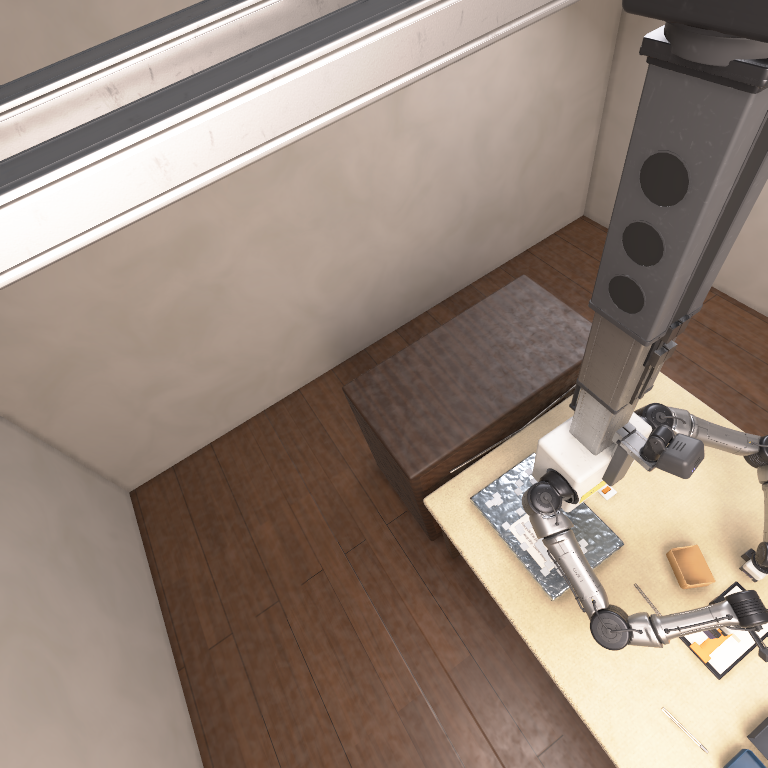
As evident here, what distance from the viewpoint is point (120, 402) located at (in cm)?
257.5

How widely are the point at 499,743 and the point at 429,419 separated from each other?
1.424 m

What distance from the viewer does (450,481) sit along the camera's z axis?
1.907m

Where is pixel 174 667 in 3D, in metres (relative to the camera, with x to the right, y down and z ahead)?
(-1.079, 1.461, 2.373)

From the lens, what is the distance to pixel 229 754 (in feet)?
6.998

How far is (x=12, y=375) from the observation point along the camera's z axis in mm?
2164

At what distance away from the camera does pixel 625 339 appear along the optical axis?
0.971m

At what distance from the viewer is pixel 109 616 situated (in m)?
2.133

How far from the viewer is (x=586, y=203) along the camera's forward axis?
367.7 cm

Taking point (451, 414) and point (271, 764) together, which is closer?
point (451, 414)

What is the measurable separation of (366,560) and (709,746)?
5.193 feet

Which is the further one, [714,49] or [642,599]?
[642,599]

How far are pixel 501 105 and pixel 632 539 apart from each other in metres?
2.387

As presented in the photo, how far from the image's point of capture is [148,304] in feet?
7.524

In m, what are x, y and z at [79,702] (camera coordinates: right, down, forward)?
(-1.118, 1.169, 1.691)

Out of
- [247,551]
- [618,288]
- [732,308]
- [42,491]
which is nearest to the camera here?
[618,288]

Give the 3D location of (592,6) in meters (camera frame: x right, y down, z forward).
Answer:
(1.152, -2.086, 2.545)

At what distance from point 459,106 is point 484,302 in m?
1.135

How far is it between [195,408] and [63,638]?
1.383 m

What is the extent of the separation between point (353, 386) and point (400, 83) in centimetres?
185.9

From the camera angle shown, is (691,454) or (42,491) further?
(42,491)

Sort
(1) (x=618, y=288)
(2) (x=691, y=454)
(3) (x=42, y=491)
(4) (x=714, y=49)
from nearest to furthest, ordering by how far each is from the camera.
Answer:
1. (4) (x=714, y=49)
2. (1) (x=618, y=288)
3. (2) (x=691, y=454)
4. (3) (x=42, y=491)

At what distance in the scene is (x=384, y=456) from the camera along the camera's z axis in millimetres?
2147
